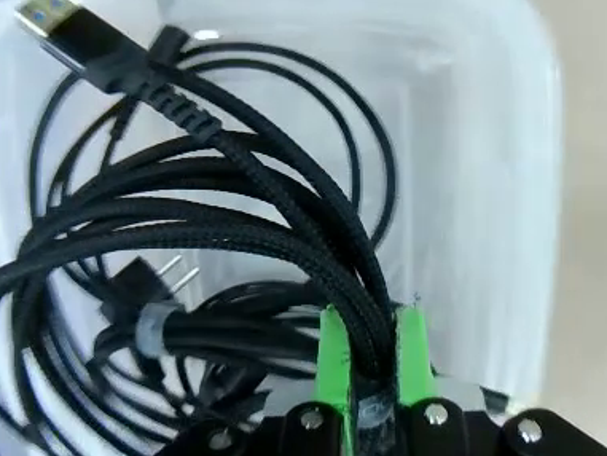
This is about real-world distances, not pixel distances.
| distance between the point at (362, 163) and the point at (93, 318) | 0.154 m |
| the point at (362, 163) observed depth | 0.266 m |
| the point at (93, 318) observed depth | 0.278 m |
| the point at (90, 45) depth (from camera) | 0.125 m |
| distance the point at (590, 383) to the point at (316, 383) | 0.245 m |
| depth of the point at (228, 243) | 0.131 m |
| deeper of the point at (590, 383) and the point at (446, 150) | The point at (590, 383) |
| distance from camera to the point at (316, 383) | 0.119 m |
